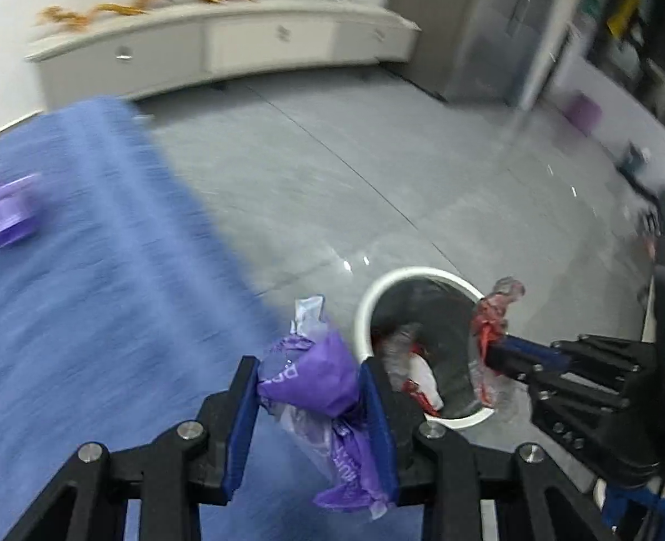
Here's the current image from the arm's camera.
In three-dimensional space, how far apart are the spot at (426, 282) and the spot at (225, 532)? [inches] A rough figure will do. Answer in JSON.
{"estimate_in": 18}
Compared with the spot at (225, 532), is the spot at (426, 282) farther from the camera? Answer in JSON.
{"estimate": true}
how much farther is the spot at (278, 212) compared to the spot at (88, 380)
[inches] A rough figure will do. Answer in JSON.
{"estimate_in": 30}
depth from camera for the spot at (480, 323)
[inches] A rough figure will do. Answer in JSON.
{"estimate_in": 8}
